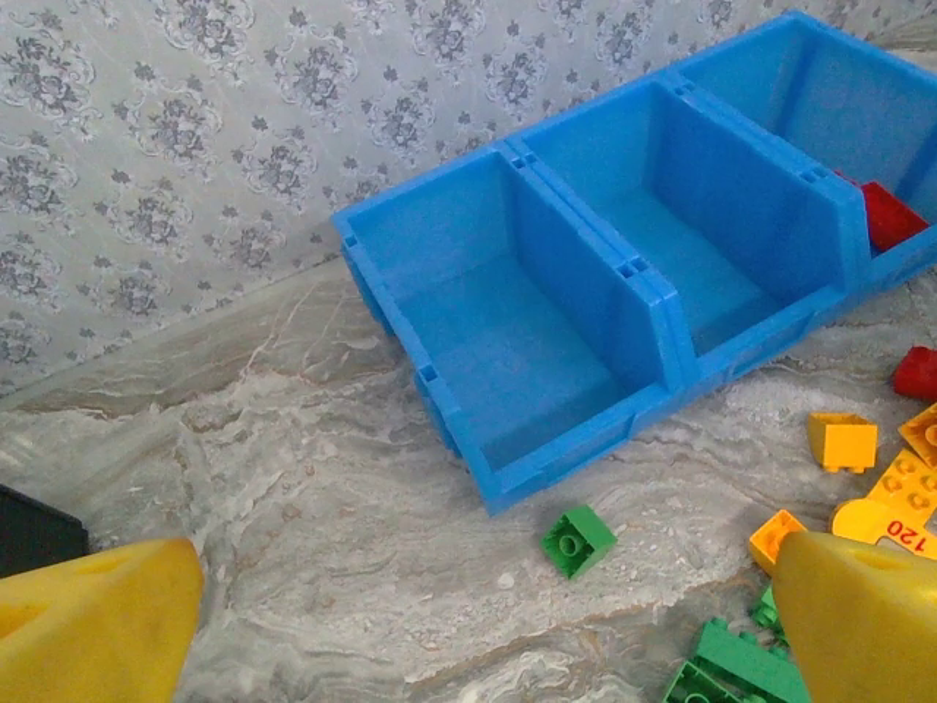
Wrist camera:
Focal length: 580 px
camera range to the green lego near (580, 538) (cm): 36.6
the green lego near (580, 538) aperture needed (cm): 4.0
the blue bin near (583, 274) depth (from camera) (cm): 41.5
